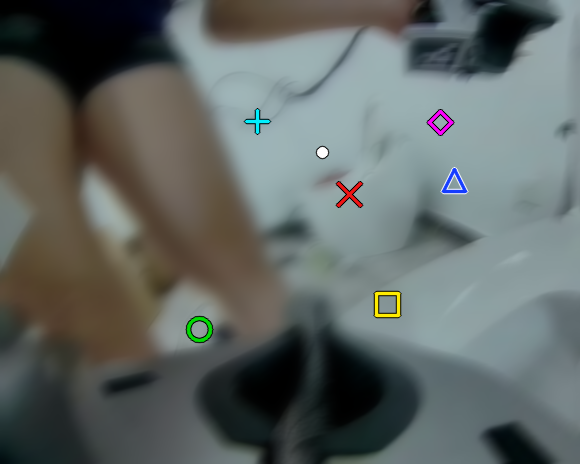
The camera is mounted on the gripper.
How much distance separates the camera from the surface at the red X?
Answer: 76cm
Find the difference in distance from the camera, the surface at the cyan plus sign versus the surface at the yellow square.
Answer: 132cm
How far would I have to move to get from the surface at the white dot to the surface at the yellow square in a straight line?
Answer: 151cm
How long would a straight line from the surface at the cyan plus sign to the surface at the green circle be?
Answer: 166cm
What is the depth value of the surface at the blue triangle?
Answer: 66cm
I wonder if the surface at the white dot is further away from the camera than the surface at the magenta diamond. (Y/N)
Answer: Y
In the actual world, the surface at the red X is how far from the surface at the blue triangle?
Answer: 59cm
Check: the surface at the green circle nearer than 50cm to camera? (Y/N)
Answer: N
